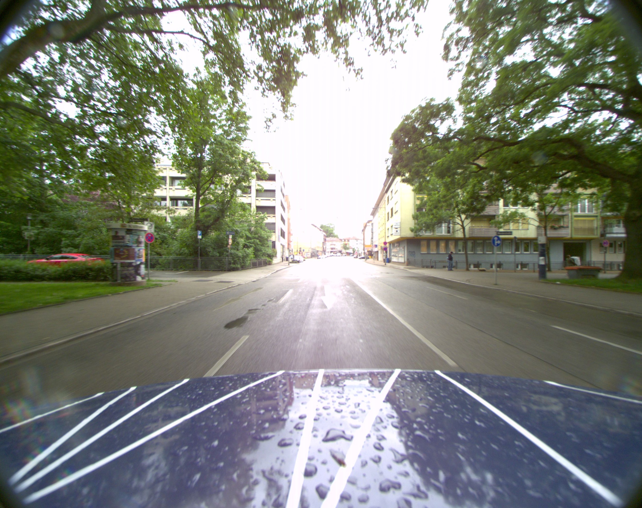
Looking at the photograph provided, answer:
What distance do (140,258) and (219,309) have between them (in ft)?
20.2

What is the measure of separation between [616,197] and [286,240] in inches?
2093

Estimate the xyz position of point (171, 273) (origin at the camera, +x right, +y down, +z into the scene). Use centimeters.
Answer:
(-1178, 137, 1758)

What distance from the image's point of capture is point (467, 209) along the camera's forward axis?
61.8ft

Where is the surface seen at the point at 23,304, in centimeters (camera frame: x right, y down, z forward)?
(-859, 138, 648)

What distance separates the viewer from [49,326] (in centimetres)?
531

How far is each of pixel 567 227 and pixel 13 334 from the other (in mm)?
45666

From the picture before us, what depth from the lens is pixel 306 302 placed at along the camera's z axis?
8.01m

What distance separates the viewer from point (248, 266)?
2282 cm

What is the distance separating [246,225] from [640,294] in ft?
93.7

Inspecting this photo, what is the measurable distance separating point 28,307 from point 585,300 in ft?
58.1

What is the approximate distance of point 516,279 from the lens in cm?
1546

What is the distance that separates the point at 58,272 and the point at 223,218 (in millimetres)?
11318

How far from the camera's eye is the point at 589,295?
8888 millimetres

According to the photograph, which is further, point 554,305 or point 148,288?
point 148,288

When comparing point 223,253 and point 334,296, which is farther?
point 223,253

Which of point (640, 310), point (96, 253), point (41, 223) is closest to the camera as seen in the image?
point (640, 310)

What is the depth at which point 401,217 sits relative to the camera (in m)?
29.3

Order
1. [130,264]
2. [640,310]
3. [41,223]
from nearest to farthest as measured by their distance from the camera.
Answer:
[640,310] < [130,264] < [41,223]

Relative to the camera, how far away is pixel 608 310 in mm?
6726

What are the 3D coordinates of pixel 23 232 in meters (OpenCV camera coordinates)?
(-27.92, -2.21, 21.04)

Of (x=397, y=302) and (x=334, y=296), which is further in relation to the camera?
(x=334, y=296)

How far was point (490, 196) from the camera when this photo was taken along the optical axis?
58.3 ft
